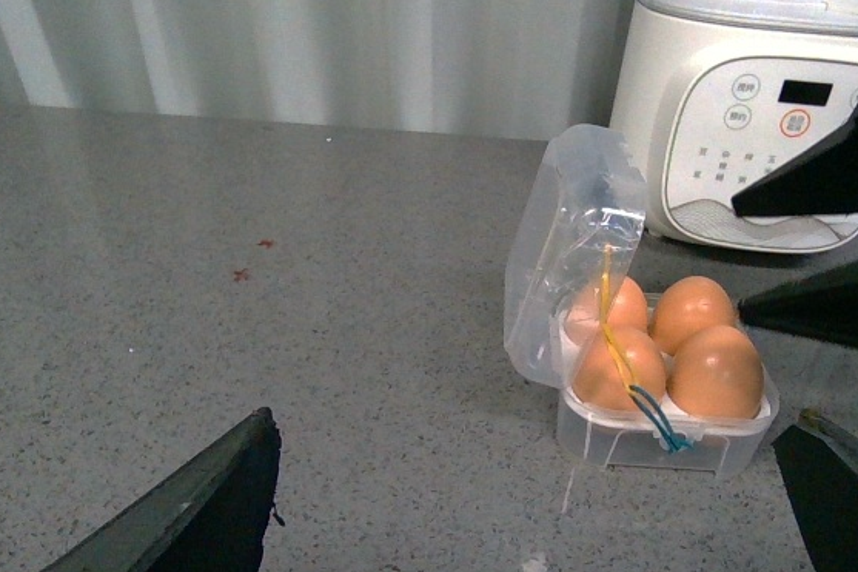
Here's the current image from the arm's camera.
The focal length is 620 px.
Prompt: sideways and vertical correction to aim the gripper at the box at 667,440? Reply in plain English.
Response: To center the box at 667,440 on the tool axis, the gripper moves 7.4cm right and 11.3cm down.

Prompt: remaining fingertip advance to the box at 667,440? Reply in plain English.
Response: Along the tool axis, the box at 667,440 sits beyond the tool tip by 12.0cm.

